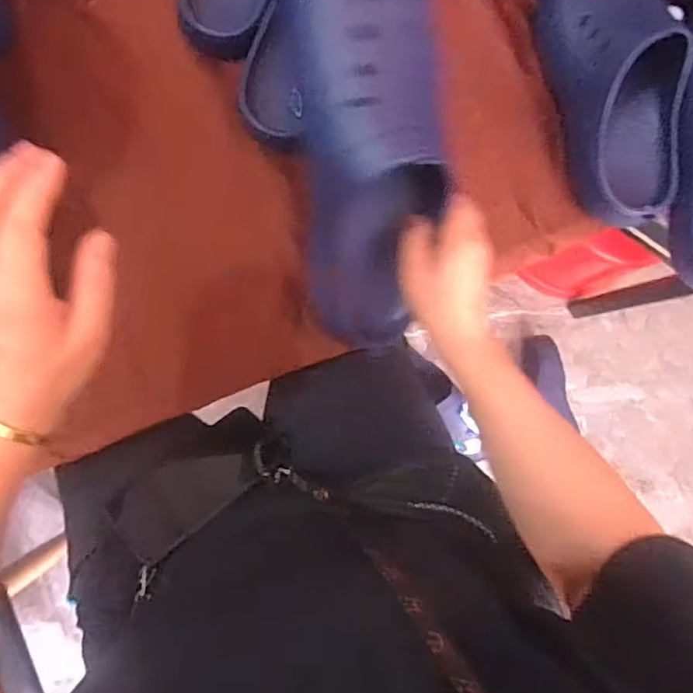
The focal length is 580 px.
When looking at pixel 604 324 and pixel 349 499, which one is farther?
pixel 604 324

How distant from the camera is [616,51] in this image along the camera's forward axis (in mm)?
503

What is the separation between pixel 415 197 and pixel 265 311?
7.51 inches

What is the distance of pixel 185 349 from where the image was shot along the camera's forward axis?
549mm

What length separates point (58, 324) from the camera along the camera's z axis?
0.31 meters

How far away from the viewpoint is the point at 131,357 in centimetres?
54.4

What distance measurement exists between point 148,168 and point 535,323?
0.91 meters

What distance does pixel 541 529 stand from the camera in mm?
445

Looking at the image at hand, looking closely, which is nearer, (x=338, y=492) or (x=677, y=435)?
(x=338, y=492)

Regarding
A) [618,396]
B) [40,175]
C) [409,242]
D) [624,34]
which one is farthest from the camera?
[618,396]

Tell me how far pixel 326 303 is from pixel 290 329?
9.8 centimetres

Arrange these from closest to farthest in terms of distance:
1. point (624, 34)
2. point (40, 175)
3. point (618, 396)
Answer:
point (40, 175) → point (624, 34) → point (618, 396)

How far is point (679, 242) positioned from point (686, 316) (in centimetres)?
73.5

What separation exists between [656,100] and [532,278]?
66.7 centimetres

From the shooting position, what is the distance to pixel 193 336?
21.65 inches

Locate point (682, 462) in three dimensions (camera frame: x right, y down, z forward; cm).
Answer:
(70.8, 24.3, 124.2)

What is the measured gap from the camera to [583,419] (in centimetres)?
124.1

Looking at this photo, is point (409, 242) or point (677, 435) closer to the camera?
point (409, 242)

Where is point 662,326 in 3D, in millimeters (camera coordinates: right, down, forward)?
(675, -44, 1242)

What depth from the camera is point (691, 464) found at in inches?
49.09

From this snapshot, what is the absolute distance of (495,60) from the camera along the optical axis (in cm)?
57.4

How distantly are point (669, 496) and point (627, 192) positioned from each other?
90.7cm

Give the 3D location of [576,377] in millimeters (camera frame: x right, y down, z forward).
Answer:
(484, 64, 1228)
